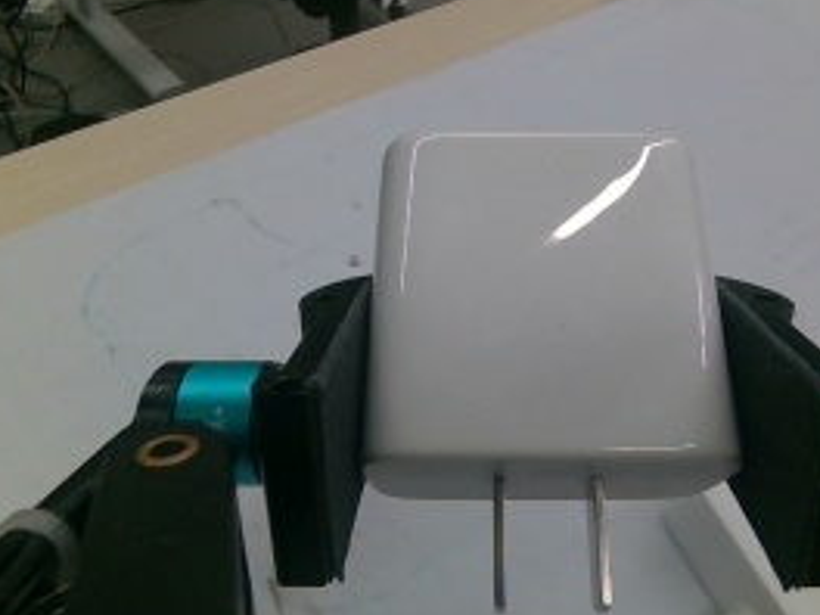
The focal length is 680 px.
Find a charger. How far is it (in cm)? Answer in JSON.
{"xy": [548, 380], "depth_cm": 9.1}
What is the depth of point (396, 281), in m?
0.098
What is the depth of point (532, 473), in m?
0.090
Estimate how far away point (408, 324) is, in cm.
9.5
